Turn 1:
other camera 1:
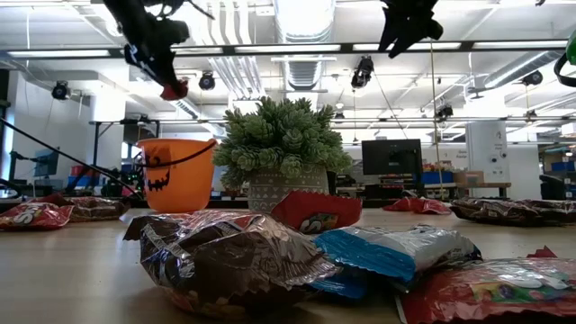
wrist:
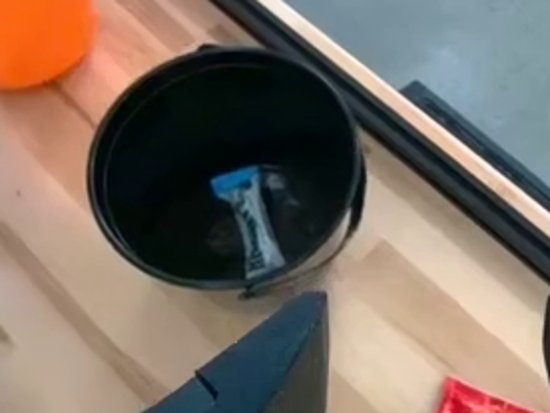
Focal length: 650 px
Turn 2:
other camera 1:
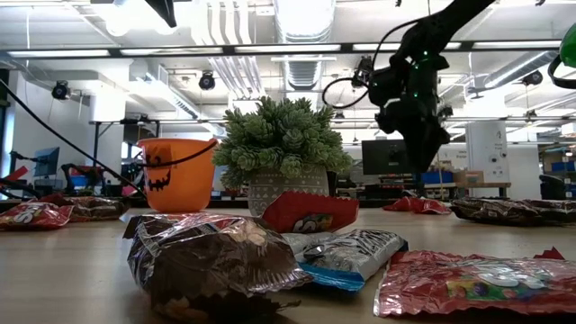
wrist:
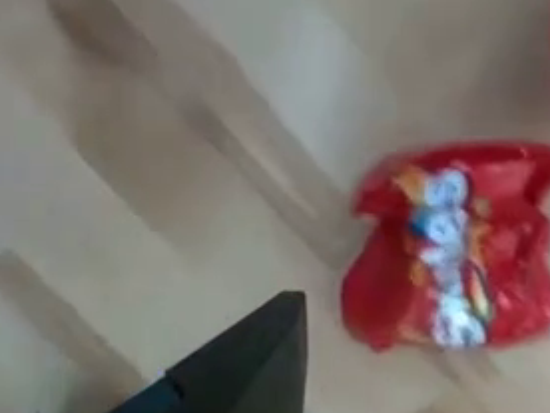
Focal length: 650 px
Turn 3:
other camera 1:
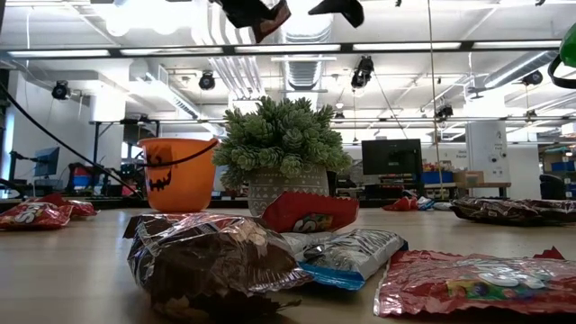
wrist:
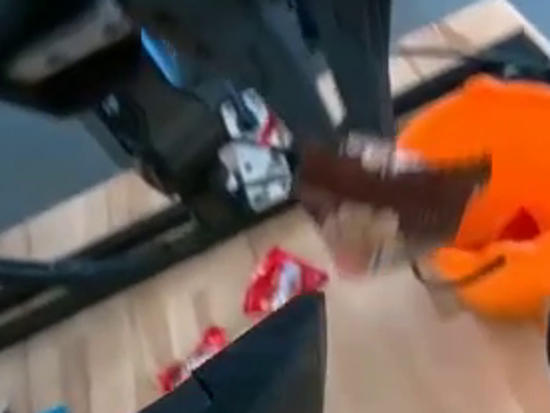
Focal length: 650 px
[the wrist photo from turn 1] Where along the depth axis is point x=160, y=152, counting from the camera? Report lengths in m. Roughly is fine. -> about 0.42 metres
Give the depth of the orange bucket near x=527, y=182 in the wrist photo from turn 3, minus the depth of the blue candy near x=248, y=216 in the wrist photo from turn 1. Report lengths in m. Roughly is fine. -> 0.08 metres
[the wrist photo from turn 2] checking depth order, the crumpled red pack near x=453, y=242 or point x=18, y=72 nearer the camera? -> the crumpled red pack near x=453, y=242
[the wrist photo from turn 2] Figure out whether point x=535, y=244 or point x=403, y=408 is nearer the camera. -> point x=535, y=244
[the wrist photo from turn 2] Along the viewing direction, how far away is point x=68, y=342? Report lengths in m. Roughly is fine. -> about 0.24 metres
